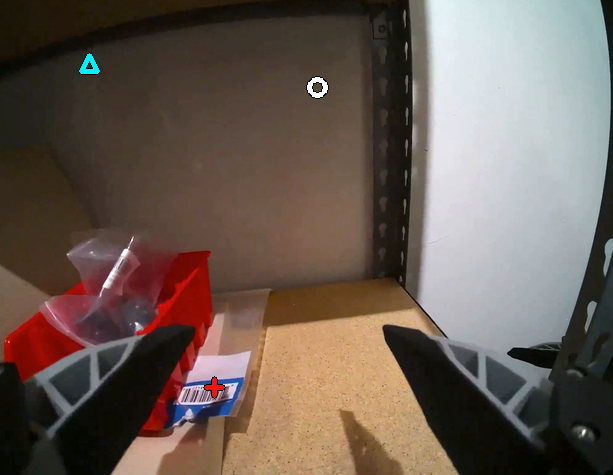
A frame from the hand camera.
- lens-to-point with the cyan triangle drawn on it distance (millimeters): 319
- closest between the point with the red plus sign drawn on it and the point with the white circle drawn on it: point with the red plus sign drawn on it
